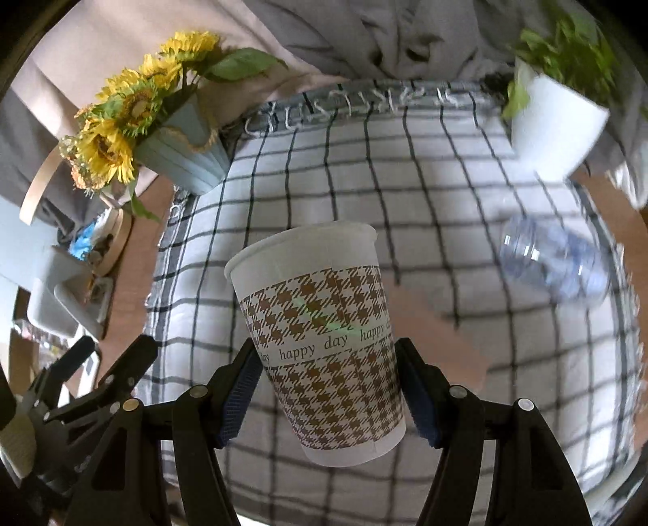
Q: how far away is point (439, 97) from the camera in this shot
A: About 30.3 centimetres
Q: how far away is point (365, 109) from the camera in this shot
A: About 34.5 centimetres
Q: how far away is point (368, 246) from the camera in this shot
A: About 9.1 centimetres
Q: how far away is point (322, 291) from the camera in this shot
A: About 8.0 centimetres
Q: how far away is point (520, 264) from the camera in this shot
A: About 19.9 centimetres
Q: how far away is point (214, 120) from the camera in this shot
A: About 29.8 centimetres
